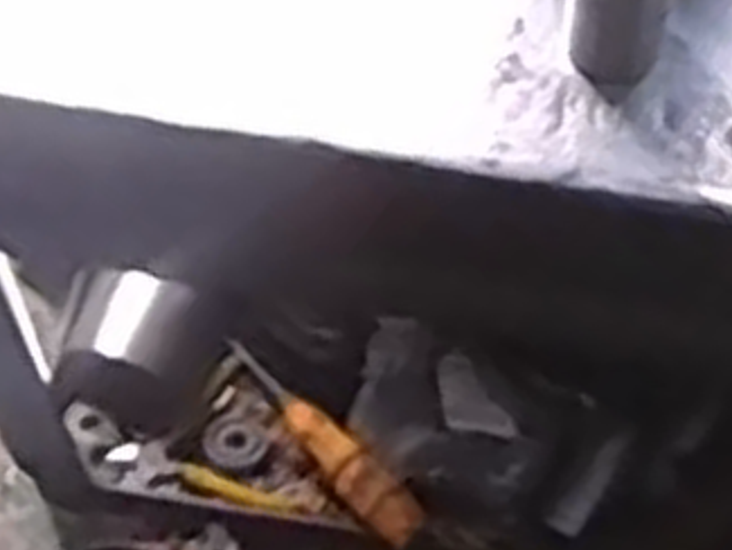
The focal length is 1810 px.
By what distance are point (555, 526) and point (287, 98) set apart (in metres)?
0.422

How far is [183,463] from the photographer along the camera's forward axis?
1015 mm

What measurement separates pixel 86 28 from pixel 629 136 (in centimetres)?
19.4

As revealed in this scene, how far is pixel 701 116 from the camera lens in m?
0.617

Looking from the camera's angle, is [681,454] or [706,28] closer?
[706,28]

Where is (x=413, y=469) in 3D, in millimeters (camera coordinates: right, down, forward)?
(25, 103, 950)

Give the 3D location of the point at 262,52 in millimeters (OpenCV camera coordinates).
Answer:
(-36, -77, 635)

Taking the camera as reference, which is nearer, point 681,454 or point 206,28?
point 206,28

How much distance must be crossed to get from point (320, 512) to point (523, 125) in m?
0.433

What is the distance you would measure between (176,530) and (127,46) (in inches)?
17.12

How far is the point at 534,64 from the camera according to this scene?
2.056ft

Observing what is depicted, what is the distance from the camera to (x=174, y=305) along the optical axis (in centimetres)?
100.3

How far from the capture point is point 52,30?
0.641 metres

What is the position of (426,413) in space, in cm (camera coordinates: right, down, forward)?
(3.1, 7.2, 93.2)

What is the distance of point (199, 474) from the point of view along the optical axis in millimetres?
1011

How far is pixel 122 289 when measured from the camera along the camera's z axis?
1.000 meters

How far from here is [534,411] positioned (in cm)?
97.8

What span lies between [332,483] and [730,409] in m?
0.220

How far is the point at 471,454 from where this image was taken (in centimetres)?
95.8

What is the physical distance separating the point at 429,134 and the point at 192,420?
0.443 m
